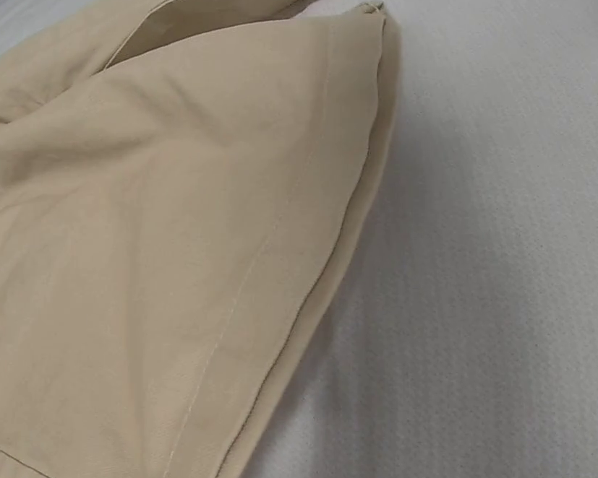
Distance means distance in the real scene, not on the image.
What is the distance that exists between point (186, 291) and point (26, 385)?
0.077 metres

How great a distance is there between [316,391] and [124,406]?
0.062 m

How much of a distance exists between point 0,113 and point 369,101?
0.221 meters

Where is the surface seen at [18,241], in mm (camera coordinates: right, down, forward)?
(-134, -6, 152)

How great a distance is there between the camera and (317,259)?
0.112m

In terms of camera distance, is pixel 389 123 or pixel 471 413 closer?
pixel 471 413

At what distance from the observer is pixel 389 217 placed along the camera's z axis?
0.128 m

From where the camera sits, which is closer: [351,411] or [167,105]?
[351,411]

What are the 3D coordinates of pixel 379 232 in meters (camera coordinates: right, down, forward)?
(0.025, -0.002, 0.125)

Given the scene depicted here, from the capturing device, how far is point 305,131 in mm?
138

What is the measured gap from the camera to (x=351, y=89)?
0.439 feet

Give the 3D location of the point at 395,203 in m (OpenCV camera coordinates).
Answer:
(0.032, -0.012, 0.131)

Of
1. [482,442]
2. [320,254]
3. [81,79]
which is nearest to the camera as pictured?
[482,442]

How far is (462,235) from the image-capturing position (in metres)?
0.121

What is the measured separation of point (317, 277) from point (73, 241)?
10.7cm

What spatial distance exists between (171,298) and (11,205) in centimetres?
13.3

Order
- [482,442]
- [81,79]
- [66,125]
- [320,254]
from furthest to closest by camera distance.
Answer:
[81,79] > [66,125] > [320,254] > [482,442]

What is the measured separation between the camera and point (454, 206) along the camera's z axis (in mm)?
127

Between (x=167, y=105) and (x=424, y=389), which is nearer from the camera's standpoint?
(x=424, y=389)

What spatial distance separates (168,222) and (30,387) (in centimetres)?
8.6

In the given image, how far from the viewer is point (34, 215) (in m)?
0.161

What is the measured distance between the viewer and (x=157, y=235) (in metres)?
0.135

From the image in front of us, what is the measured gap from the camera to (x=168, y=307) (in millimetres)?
117
